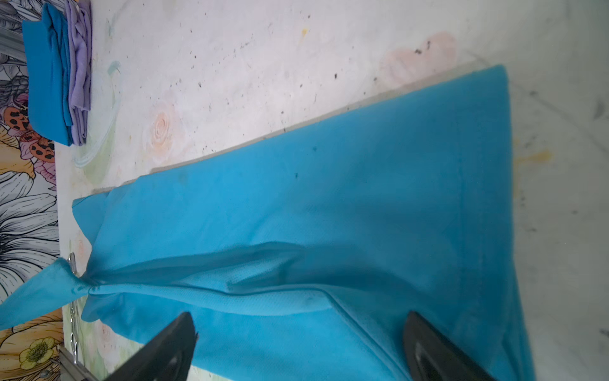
[INFO] the cloth at (345, 224) up/down offset (gripper frame) (cm; use signs: + is down): -1.4
[INFO] axial distance tip to the cloth at (345, 224) (cm): 5.2
[INFO] the cloth at (345, 224) left/right of gripper: right
